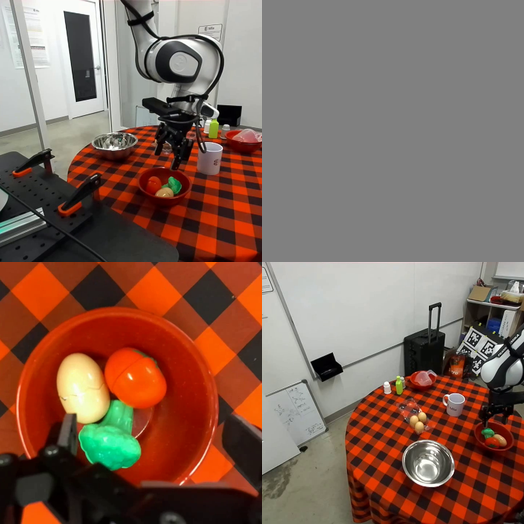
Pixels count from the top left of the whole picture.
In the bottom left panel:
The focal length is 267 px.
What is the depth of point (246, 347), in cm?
27.6
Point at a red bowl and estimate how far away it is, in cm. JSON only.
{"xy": [179, 407], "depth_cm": 24.6}
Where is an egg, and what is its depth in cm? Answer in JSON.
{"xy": [83, 387], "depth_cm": 22.7}
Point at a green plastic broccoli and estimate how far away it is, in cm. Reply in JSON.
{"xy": [109, 445], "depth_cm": 21.4}
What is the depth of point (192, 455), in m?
0.223
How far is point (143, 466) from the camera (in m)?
0.253
